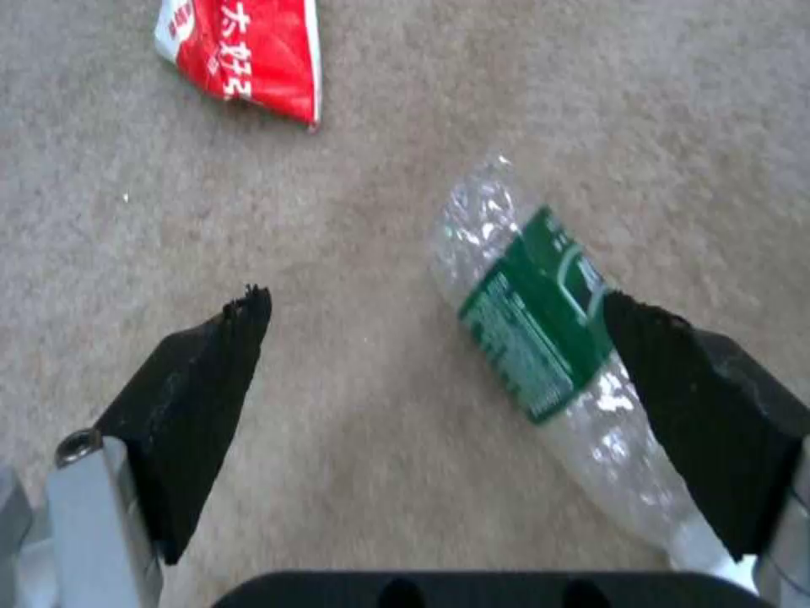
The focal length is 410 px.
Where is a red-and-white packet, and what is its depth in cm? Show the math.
Location: (245, 50)
Opposite edges: (174, 63), (321, 63)
Size in the image = 321 - 174 = 147 px
Real size ≈ 8.4 cm
Distance = focal length * real size / size in the image = 410 * 8.4 / 147 = 23.4 cm
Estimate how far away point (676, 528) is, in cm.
18.0
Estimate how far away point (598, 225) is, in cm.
24.1
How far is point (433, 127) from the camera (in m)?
0.25
